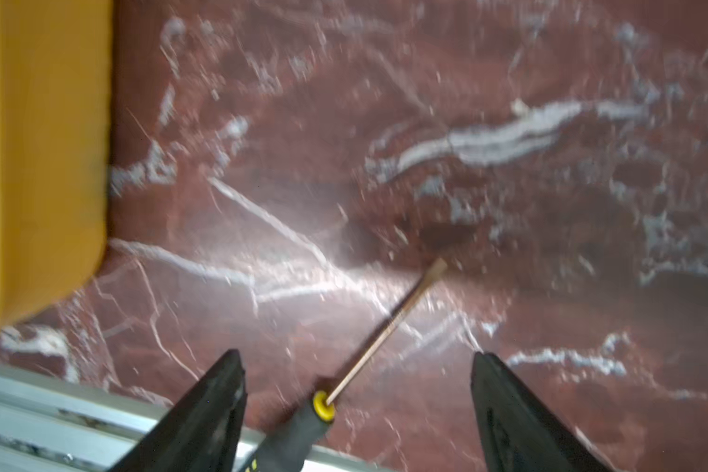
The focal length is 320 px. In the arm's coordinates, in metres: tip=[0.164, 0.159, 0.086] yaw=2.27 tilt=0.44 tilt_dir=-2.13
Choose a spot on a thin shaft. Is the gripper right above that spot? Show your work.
Thin shaft: pixel (382, 333)
Where the gripper would land: (379, 282)
Gap right in the picture ≈ 0.002 m
Gap up in the picture ≈ -0.027 m
Picture right, in the arm's axes = (cos(yaw), sin(yaw)) = (cos(2.27), sin(2.27)) = (-0.644, 0.765)
Picture up, in the arm's axes = (-sin(yaw), cos(yaw)) = (-0.765, -0.644)
Move = gap right · picture right + gap up · picture up = 0.002 · (-0.644, 0.765) + (-0.027) · (-0.765, -0.644) = (0.019, 0.019) m
Target = tip + move = (0.164, 0.159) + (0.019, 0.019) = (0.183, 0.178) m
Distance to move = √(0.019² + 0.019²) = 0.027 m
Lined up (within 0.02 m)? 0.027 ≥ 0.02, so no
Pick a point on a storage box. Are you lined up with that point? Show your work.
Storage box: pixel (47, 108)
Where the gripper would land: (379, 282)
Gap right in the picture ≈ -0.148 m
Gap up in the picture ≈ 0.082 m
Picture right, in the arm's axes = (cos(yaw), sin(yaw)) = (cos(2.27), sin(2.27)) = (-0.644, 0.765)
Picture up, in the arm's axes = (-sin(yaw), cos(yaw)) = (-0.765, -0.644)
Move = gap right · picture right + gap up · picture up = -0.148 · (-0.644, 0.765) + 0.082 · (-0.765, -0.644) = (0.033, -0.166) m
Target = tip + move = (0.164, 0.159) + (0.033, -0.166) = (0.197, -0.007) m
Distance to move = √(0.033² + (-0.166)²) = 0.169 m
Lined up (within 0.02 m)? 0.169 ≥ 0.02, so no
